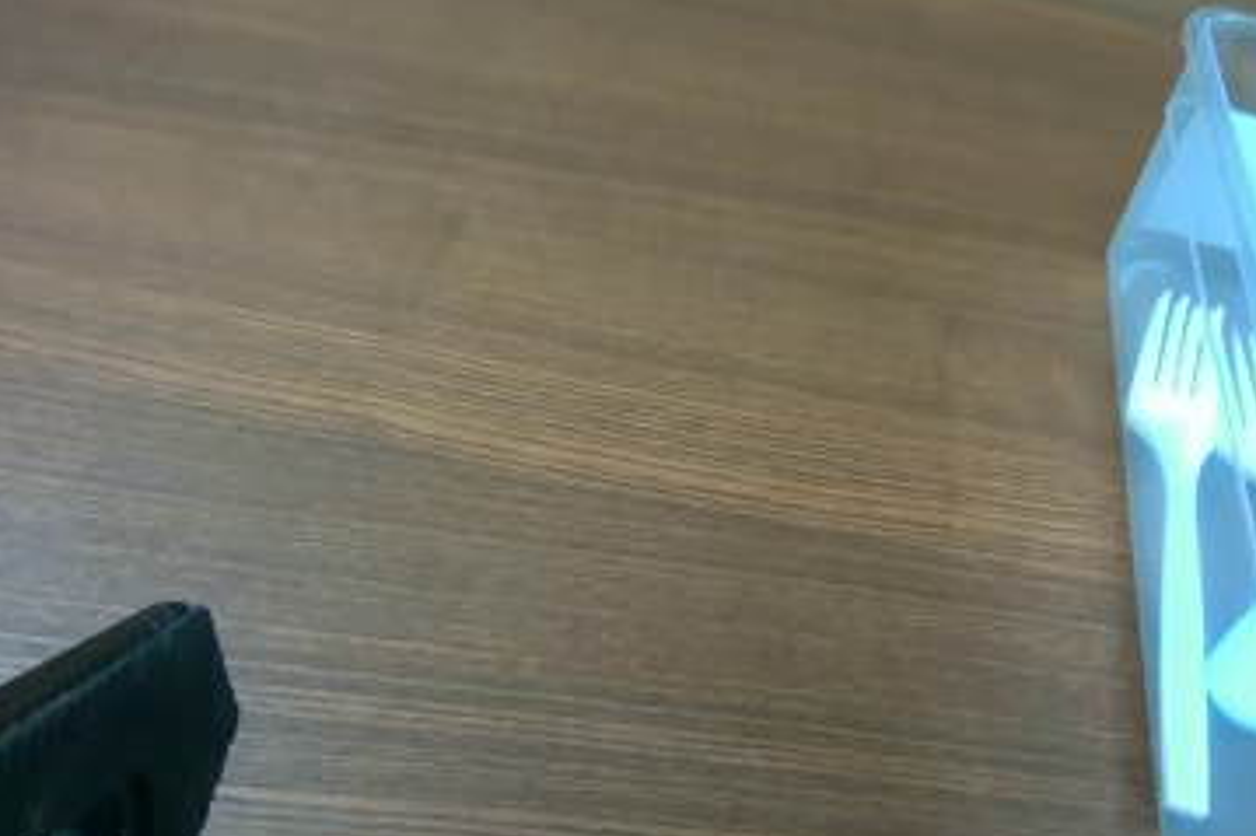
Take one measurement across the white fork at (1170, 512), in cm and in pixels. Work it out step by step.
True span: about 14.2 cm
Opposite edges: (1164, 802), (1175, 294)
Span in the image = sqrt((1175 - 1164)^2 + (802 - 294)^2) = 508 px
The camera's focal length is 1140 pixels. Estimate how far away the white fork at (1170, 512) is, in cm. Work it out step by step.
Distance from the camera = focal length * true span / span in the image = 1140 * 14.2 / 508 = 31.9 cm
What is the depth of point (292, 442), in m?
0.292
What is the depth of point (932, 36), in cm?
55.5
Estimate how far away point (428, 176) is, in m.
0.388
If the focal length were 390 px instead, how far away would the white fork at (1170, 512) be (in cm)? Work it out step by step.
Distance from the camera = focal length * true span / span in the image = 390 * 14.2 / 508 = 10.9 cm
